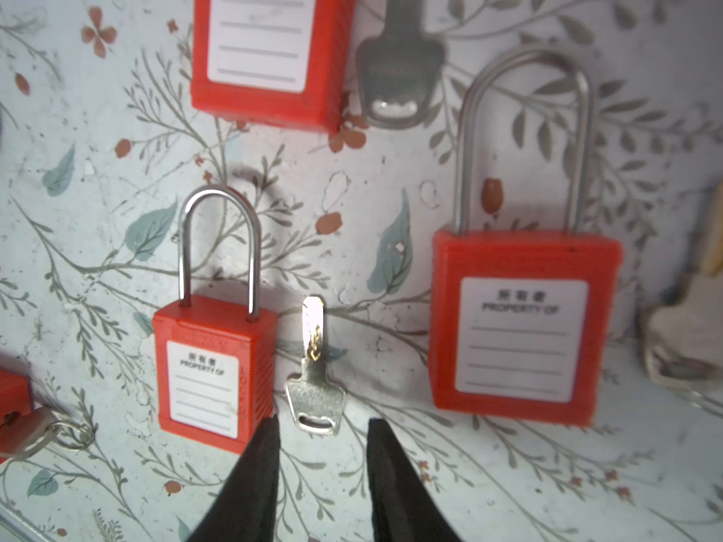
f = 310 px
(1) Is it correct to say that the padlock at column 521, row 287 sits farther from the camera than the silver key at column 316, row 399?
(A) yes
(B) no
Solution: B
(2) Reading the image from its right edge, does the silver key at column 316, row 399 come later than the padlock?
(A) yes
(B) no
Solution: A
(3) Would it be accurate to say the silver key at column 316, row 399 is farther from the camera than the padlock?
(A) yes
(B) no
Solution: A
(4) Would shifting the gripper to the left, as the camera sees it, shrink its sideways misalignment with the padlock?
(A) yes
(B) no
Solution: B
